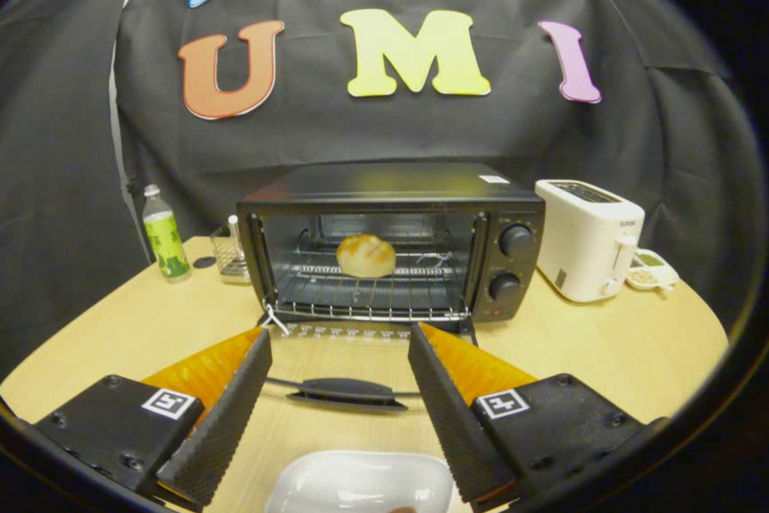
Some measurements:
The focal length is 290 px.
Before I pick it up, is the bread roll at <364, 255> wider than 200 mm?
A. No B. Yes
A
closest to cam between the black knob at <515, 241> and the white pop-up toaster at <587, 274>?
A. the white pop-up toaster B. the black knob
B
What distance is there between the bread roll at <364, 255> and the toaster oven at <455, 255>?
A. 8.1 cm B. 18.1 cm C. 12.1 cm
C
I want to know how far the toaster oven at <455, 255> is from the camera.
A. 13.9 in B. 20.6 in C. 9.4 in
A
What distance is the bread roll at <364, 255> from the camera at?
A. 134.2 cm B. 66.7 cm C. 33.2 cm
C
